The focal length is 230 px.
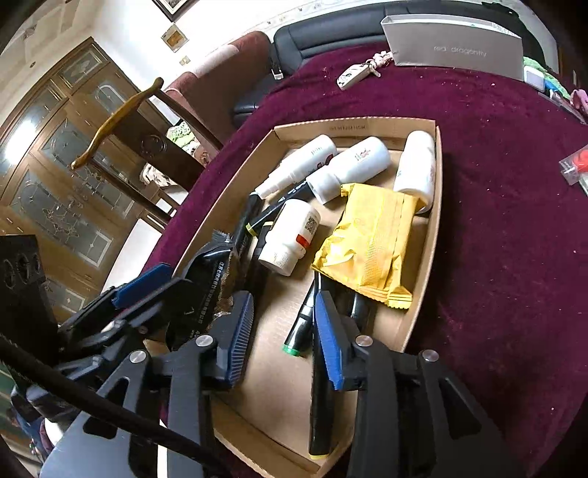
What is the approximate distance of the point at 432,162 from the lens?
14.2 centimetres

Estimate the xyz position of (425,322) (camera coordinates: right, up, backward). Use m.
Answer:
(0.095, -0.053, -0.122)

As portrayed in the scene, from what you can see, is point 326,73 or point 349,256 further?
point 326,73

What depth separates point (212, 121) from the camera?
112.7cm

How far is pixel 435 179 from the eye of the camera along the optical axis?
0.139 metres

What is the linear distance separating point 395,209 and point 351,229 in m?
0.032

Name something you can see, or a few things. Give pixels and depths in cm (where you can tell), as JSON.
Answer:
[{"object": "black snack packet", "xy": [209, 279], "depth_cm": 16.4}, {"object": "shallow cardboard tray", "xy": [432, 234], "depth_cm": 12.0}, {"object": "yellow packet", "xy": [367, 242], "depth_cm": 12.7}, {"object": "grey box", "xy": [456, 48]}, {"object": "white key fob", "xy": [354, 75], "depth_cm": 30.8}]

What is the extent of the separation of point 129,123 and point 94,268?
2.474 m

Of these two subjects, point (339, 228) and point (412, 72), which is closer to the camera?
point (339, 228)

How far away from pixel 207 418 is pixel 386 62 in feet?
1.735

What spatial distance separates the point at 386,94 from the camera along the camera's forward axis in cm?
26.5

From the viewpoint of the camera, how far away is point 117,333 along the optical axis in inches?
3.34

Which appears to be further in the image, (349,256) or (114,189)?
(114,189)

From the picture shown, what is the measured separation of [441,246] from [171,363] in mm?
182

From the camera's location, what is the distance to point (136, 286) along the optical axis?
153 mm

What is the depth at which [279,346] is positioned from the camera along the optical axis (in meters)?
0.157

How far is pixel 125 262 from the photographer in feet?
6.750

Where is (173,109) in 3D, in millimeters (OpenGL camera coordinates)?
(-399, 482, -656)
